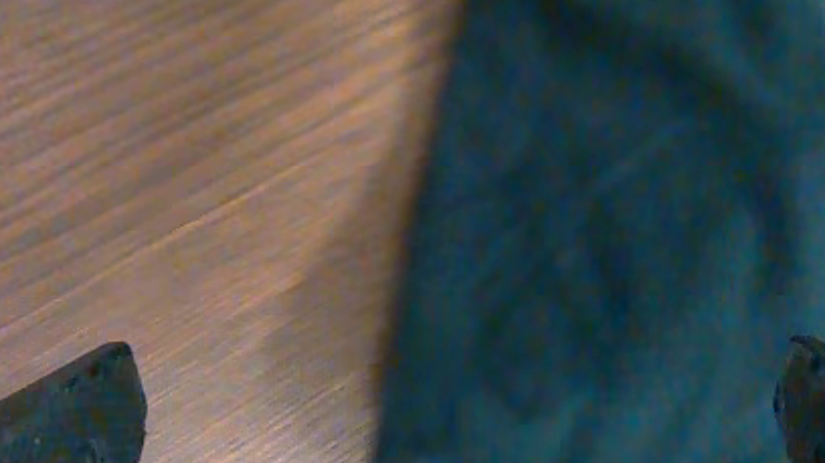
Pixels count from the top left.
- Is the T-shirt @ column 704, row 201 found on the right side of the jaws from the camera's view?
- yes
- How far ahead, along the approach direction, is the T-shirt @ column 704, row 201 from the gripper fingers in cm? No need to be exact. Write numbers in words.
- eight centimetres
